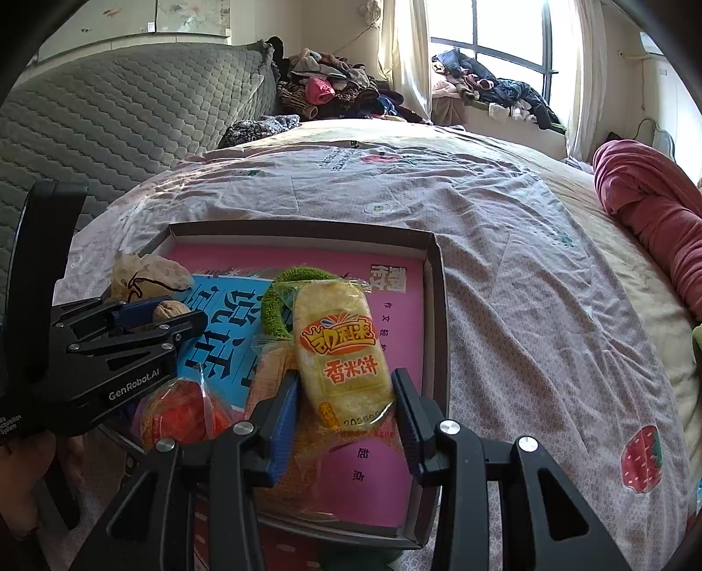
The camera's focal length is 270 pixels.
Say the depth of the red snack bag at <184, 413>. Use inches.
About 3.5 inches.
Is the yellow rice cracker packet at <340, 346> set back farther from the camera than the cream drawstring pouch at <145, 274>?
No.
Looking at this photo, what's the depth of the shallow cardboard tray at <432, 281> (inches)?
About 8.0 inches.
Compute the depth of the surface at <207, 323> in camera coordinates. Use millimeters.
About 186 millimeters.
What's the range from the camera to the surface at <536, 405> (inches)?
About 5.3 inches.
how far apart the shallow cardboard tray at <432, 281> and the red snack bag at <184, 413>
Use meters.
About 0.187 meters.
